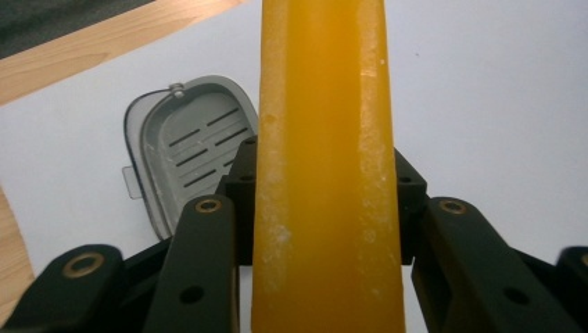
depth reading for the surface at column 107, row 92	9.9 in.
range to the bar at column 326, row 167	2.9 in.
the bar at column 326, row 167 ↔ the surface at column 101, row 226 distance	8.5 in.
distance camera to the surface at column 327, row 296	2.7 in.
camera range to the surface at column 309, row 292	2.7 in.
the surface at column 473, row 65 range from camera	11.1 in.
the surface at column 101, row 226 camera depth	8.7 in.
